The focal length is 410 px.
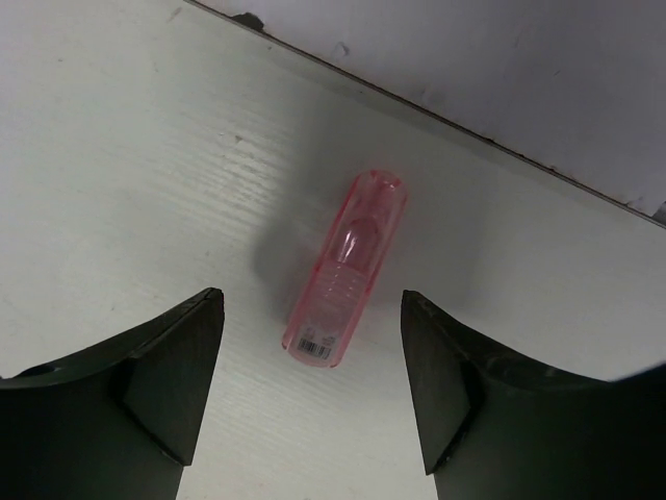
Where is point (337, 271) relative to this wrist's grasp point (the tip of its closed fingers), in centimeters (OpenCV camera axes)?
(1.0, -1.0, 0.7)

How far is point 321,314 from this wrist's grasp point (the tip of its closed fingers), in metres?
0.015

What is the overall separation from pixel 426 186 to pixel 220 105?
0.082m

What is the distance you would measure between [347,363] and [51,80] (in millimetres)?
166

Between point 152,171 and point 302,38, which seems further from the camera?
point 152,171

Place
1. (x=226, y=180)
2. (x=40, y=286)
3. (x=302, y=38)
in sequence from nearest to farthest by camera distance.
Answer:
(x=302, y=38) → (x=226, y=180) → (x=40, y=286)

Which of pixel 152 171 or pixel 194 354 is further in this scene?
pixel 152 171

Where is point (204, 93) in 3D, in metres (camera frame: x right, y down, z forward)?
(-0.044, -0.059, 0.150)

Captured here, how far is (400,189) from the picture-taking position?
14.8cm

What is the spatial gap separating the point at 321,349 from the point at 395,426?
0.201ft

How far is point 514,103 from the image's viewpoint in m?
0.137

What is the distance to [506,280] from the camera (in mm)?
161

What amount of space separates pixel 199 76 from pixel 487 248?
0.125 meters

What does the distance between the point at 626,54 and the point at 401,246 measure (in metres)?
0.095

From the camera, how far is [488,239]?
0.156m

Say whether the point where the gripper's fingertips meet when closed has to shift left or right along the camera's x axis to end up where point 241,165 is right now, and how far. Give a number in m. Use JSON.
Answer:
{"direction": "left", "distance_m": 0.027}

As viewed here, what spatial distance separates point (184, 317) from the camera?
0.112 metres

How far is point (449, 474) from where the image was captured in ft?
0.295

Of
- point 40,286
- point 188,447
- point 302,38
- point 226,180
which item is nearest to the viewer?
point 188,447

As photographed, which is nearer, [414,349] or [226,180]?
[414,349]

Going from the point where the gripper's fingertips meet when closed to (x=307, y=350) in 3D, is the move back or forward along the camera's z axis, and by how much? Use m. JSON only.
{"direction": "forward", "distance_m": 0.019}

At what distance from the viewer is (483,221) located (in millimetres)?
153

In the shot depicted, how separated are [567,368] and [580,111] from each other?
0.104 metres

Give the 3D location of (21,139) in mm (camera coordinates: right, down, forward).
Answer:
(-125, -47, 166)

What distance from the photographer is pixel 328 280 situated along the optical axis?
0.158 meters

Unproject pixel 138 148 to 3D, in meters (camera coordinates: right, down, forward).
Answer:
(-0.074, -0.042, 0.161)

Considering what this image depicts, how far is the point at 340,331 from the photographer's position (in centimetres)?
16.5
